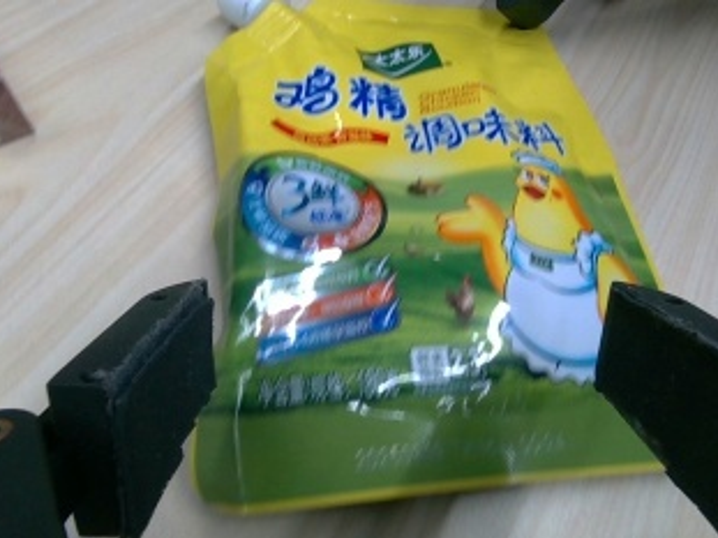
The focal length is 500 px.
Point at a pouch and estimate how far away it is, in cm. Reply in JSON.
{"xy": [416, 266], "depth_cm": 13.3}
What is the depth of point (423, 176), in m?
0.151
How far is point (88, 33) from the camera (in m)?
0.197
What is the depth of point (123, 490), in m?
0.063
